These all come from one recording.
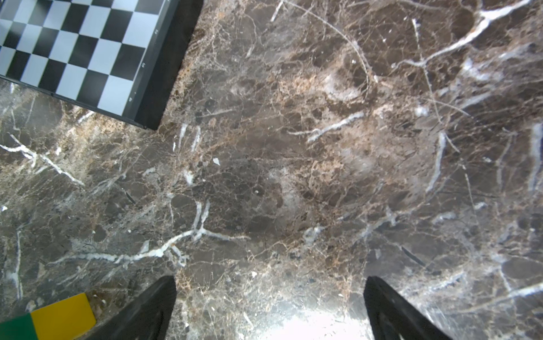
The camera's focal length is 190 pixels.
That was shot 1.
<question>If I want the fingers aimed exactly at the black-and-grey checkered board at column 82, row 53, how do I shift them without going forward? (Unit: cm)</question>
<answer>19.5 left / 10.4 up</answer>
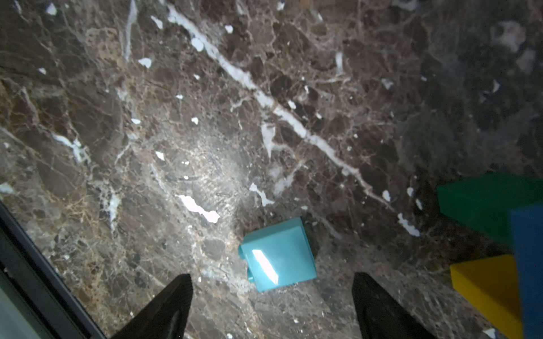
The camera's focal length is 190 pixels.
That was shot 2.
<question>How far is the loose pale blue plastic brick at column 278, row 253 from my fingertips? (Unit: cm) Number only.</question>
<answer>1.9</answer>
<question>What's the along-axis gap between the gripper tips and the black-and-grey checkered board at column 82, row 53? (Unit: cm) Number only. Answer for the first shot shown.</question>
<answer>16.5</answer>
